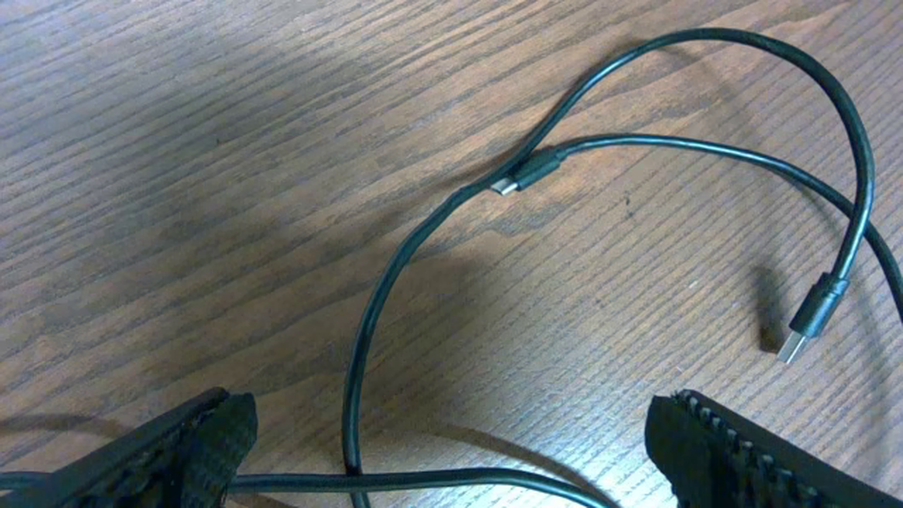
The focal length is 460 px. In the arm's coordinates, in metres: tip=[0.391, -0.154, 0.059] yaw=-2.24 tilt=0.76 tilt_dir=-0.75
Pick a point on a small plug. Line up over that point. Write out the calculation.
Small plug: at (804, 323)
Where the gripper would land: (438, 408)
Offset right in the image ≈ 0.132 m
Offset up in the image ≈ 0.029 m
Image right, in the arm's axes = (cos(yaw), sin(yaw)) = (cos(-2.24), sin(-2.24)) = (-0.620, -0.784)
Image up, in the arm's axes = (-sin(yaw), cos(yaw)) = (0.784, -0.620)
Move = offset right * image right + offset up * image up = 0.132 * (-0.620, -0.784) + 0.029 * (0.784, -0.620) = (-0.059, -0.121) m
Goal = tip + move = (0.391, -0.154) + (-0.059, -0.121) = (0.332, -0.275) m
Length of the move = sqrt((-0.059)^2 + (-0.121)^2) = 0.135 m
Already lined up (within 0.02 m)? 0.135 >= 0.02, so no
